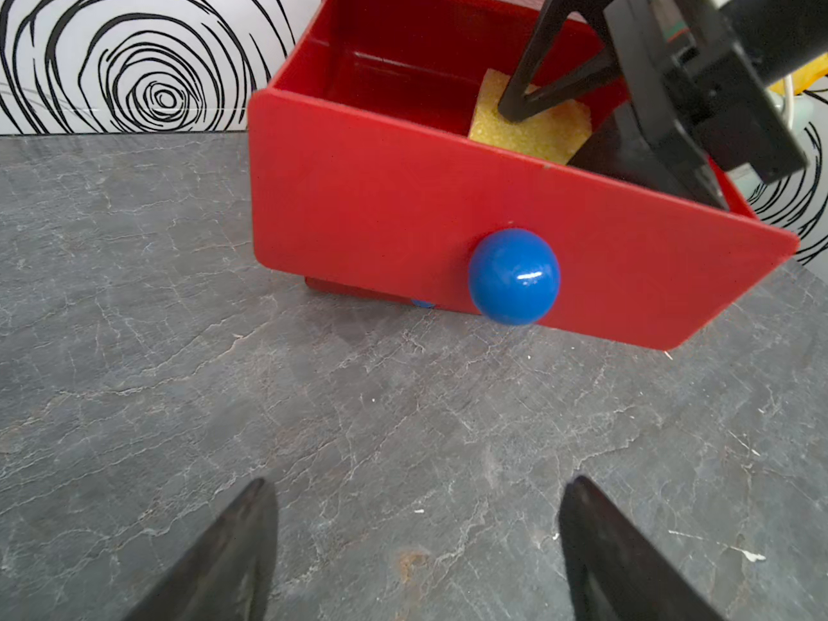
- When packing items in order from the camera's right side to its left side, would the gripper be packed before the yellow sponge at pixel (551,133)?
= no
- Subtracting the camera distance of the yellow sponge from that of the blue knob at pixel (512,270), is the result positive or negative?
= negative
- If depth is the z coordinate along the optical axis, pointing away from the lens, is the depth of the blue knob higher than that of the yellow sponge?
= no
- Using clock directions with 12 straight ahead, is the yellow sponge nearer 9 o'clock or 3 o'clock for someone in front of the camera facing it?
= 9 o'clock
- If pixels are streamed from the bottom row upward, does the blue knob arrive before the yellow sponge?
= yes
